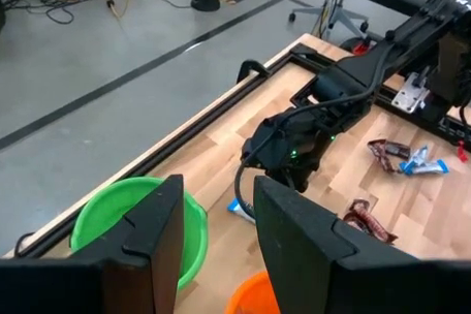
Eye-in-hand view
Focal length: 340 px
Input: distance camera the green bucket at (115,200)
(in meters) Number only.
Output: 0.471
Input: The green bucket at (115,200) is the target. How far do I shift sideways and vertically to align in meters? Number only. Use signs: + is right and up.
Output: [-0.116, -0.197]
